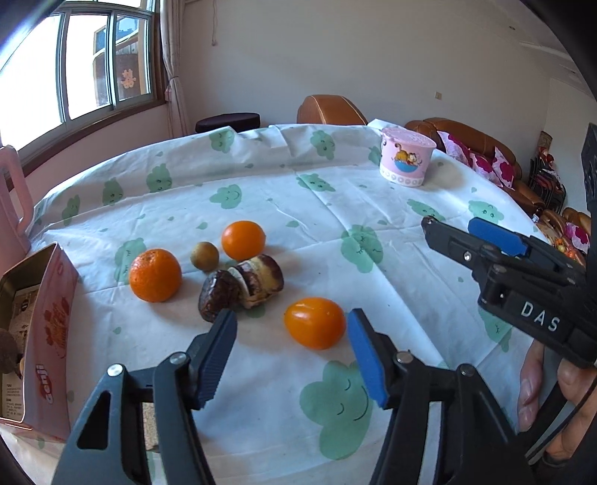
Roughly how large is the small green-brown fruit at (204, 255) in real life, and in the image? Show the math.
Real size ~ 2.6 cm
Endpoints: (193, 248), (218, 265)
Apparent size = sqrt((218 - 193)**2 + (265 - 248)**2) = 30 px
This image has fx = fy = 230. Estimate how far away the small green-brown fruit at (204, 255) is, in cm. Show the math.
Distance from the camera = focal length * real size / apparent size = 230 * 2.6 / 30 = 19.9 cm
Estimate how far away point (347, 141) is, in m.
0.390
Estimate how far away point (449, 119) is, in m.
1.857
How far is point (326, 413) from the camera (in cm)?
11.2
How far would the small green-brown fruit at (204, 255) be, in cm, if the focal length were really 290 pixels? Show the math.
Distance from the camera = focal length * real size / apparent size = 290 * 2.6 / 30 = 25.1 cm
